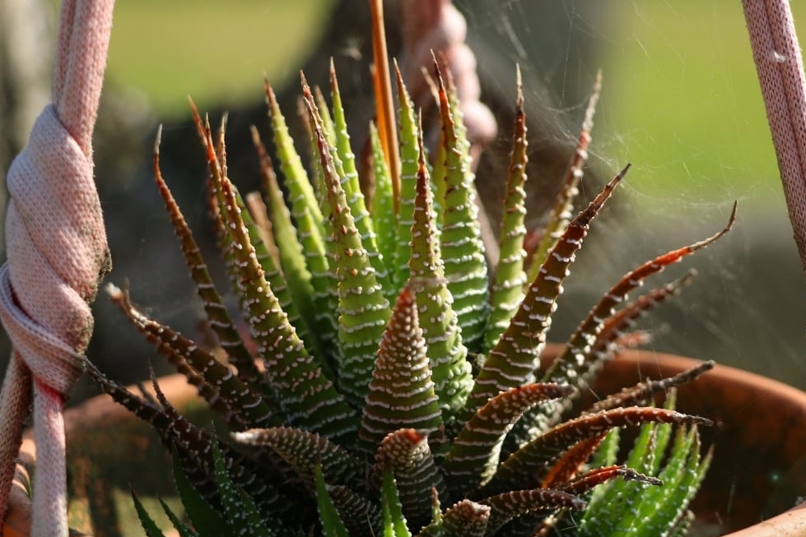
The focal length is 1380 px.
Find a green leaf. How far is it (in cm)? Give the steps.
Location: (352, 278)
Edge pixels: (302, 83), (361, 403)
Size in pixels = √((361 - 302)² + (403 - 83)²) = 325 px
Physical size ≈ 6.2 cm
Depth = focal length × physical size / size in pixels = 1380 × 6.2 / 325 = 26.3 cm
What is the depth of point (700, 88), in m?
0.314
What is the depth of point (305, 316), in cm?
30.5
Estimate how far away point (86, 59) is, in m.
0.248
